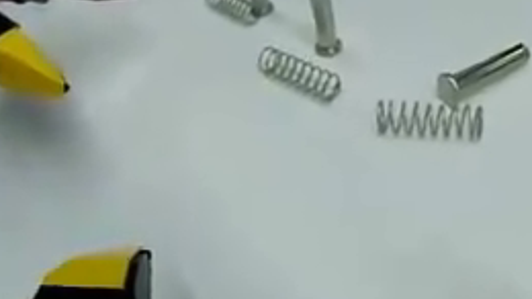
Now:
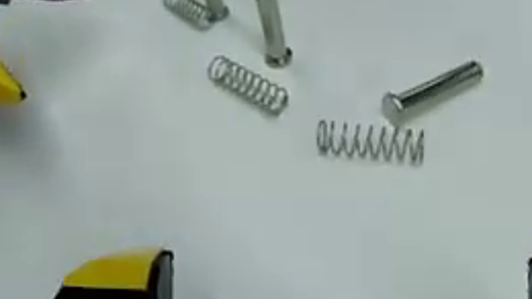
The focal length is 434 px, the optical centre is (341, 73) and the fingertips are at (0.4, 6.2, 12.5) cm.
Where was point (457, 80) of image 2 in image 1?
[507, 61]
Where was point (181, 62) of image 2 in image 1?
[227, 56]
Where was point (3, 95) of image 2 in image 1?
[45, 86]
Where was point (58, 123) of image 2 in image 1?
[97, 121]
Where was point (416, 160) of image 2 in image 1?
[475, 137]
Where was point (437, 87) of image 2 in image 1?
[489, 67]
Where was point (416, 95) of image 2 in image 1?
[469, 74]
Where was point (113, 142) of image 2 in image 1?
[160, 133]
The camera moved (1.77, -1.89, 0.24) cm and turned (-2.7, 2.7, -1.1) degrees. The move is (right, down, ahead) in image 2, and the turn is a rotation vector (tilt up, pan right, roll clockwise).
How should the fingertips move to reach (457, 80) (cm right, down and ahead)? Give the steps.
Same point in image 1: (507, 61)
Lens distortion: small
Without the rotation = (507, 61) rotated by (2.7, -2.7, 1.1) degrees = (485, 44)
Shift in y = 44 - 80 = -36 px
Pixels from centre = 44 - 73 = -29 px
Depth = (focal length · move down - pixels from centre · move ahead) / shift = (434 · (-1.89) - (-29) · 0.24) / (-36) = (-820.26 - (-6.96)) / (-36) = -813.3 / (-36) = 22.6 cm
Right of the camera ≈ 6.2 cm
Down from the camera ≈ 0.4 cm
Offset = (right, down, depth) - fingertips = (6.2, 0.4, 22.6) - (0.4, 6.2, 12.5) = (5.8, -5.8, 10.1) cm
Between the fingers? no
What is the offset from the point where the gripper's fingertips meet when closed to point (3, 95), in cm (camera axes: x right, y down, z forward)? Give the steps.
Same point in image 1: (45, 86)
Lens distortion: too large to triangulate
Depth by eye ≈ 17.0 cm
Right of the camera ≈ -17.1 cm
Down from the camera ≈ 1.1 cm
Offset = (right, down, depth) - fingertips = (-17.1, 1.1, 17.0) - (0.4, 6.2, 12.5) = (-17.5, -5.1, 4.5) cm
Between the fingers? no
